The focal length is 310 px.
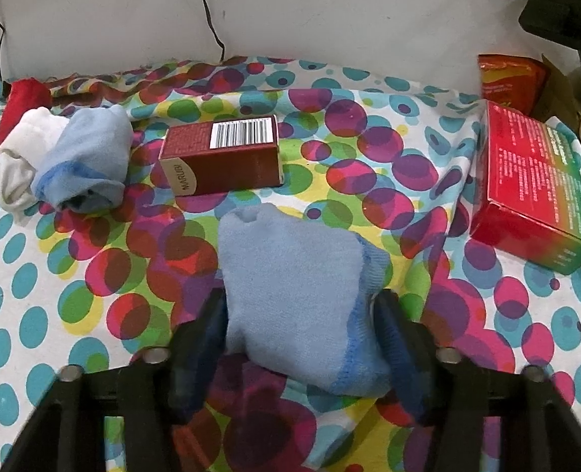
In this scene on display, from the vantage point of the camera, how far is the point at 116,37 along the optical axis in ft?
0.809

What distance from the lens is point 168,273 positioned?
138mm

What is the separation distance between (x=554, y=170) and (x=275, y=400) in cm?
18.8

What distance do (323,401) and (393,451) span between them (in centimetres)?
3.4

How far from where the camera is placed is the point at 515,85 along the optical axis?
201 millimetres

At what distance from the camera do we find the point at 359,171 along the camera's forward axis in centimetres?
17.2

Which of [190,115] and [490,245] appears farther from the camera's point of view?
[190,115]

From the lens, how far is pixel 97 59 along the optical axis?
268 mm

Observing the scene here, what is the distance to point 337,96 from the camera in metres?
0.188

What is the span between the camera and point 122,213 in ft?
0.523

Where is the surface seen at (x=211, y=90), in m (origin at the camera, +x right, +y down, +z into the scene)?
(-0.067, -0.120, 0.232)

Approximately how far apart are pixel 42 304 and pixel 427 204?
0.217 meters

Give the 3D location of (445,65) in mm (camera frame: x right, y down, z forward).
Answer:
(138, -151, 221)

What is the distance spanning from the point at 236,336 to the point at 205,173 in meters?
0.088

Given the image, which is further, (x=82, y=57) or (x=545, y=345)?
(x=82, y=57)

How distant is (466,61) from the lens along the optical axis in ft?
0.695

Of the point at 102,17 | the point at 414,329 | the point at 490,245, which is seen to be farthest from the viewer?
the point at 102,17

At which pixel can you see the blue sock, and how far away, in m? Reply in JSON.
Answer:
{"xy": [298, 288], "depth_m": 0.100}
